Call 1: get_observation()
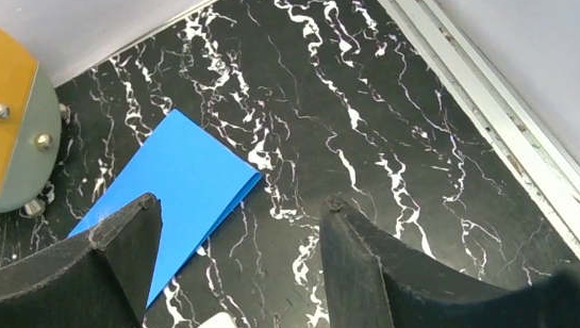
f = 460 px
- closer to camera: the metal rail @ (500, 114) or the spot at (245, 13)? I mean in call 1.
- the metal rail @ (500, 114)
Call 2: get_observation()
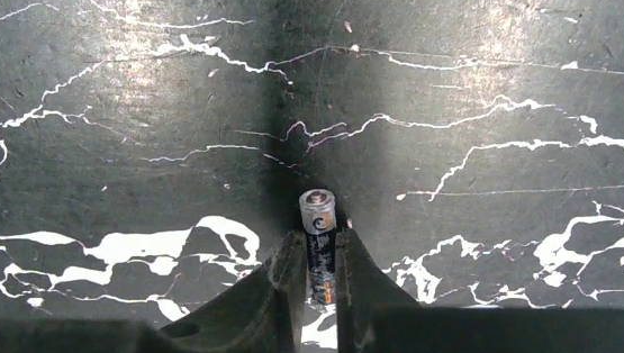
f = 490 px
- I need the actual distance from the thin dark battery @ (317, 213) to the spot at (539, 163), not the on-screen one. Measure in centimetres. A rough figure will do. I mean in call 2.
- 7 centimeters
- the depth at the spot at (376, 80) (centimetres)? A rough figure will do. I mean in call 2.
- 13 centimeters
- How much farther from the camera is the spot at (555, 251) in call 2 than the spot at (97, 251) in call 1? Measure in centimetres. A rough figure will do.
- 7 centimeters
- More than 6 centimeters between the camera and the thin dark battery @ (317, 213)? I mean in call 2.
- yes
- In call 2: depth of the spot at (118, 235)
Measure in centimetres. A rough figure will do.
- 15 centimeters
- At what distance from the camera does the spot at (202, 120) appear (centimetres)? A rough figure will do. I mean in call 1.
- 62 centimeters
